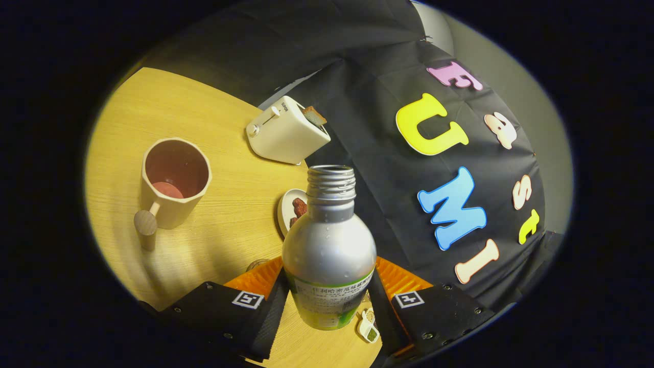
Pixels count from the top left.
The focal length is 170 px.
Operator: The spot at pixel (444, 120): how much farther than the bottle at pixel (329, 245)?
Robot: 50.0 cm
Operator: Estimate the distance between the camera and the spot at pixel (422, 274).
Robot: 60.3 cm
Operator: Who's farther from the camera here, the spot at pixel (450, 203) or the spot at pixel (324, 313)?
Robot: The spot at pixel (450, 203)
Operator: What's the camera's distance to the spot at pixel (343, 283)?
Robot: 8.5 cm
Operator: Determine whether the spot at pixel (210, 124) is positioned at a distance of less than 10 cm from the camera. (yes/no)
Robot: No
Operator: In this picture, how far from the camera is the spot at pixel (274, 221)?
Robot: 32.4 cm
